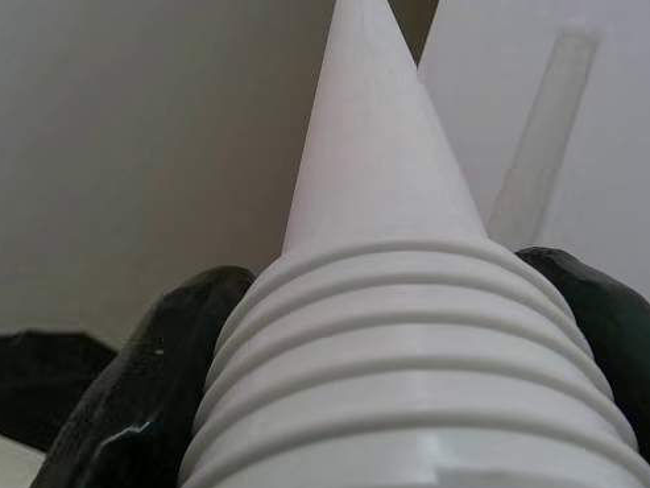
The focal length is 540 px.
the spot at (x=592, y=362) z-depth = 6.0 centimetres
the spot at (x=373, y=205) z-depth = 7.1 centimetres
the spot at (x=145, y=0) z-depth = 79.0 centimetres
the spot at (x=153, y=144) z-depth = 82.5 centimetres
